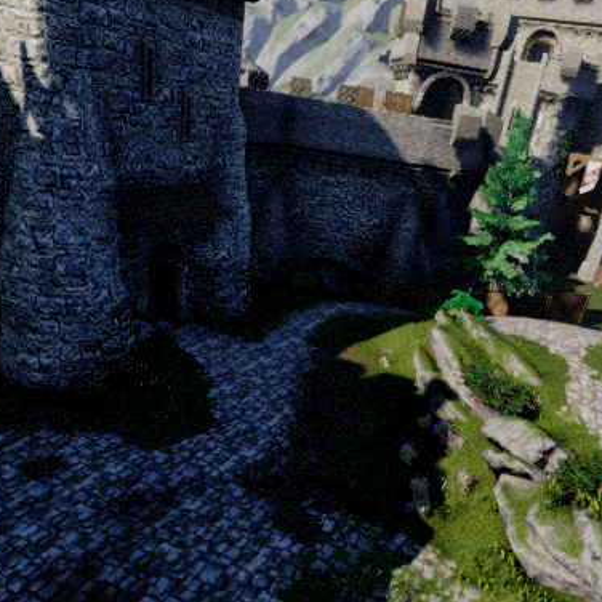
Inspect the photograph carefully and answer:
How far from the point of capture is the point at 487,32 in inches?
1249

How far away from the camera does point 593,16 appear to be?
4304 centimetres

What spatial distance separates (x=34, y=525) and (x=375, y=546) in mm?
8485

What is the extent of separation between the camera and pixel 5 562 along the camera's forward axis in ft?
38.7

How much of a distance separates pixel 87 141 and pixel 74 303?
5240mm

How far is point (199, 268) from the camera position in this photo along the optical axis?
24495 mm

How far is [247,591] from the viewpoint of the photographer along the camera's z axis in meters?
11.3

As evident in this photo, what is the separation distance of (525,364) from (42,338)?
56.4ft

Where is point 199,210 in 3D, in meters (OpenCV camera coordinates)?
(-4.21, -3.78, 22.19)

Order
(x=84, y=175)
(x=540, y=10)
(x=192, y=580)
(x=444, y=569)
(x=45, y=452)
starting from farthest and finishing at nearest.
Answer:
(x=540, y=10) > (x=84, y=175) > (x=45, y=452) > (x=444, y=569) > (x=192, y=580)

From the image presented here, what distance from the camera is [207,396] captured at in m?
19.0

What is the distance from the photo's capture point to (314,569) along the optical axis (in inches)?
472

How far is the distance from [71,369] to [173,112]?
10.3 m

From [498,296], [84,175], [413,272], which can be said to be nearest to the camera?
[84,175]

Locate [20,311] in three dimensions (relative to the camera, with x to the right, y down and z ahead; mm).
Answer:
(-9433, 396, 18034)

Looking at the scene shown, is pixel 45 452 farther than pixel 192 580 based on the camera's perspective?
Yes

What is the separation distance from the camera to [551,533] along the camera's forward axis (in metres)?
11.6

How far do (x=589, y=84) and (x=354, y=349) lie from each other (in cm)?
3499

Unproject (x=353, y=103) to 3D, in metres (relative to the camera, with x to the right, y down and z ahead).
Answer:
(3.44, -12.56, 33.12)

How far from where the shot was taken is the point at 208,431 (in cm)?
1703

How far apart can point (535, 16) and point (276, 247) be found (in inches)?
1344

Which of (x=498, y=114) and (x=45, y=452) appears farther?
(x=498, y=114)

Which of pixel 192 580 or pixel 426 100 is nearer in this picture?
pixel 192 580
